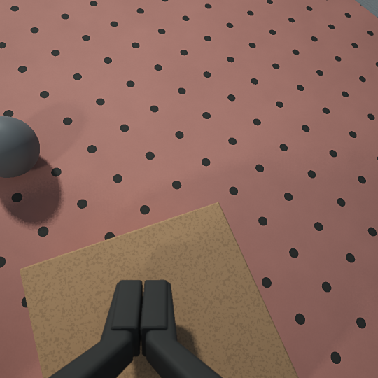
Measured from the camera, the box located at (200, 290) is one hundred forty-five millimetres away.
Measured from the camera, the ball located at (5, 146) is one hundred seventy-eight millimetres away.
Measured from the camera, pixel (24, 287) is one hundred thirty-one millimetres away.
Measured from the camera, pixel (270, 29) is three hundred twelve millimetres away.
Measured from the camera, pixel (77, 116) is two hundred thirty-six millimetres away.
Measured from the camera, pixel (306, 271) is two hundred twenty-four millimetres away.
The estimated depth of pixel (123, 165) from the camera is two hundred twenty-eight millimetres.
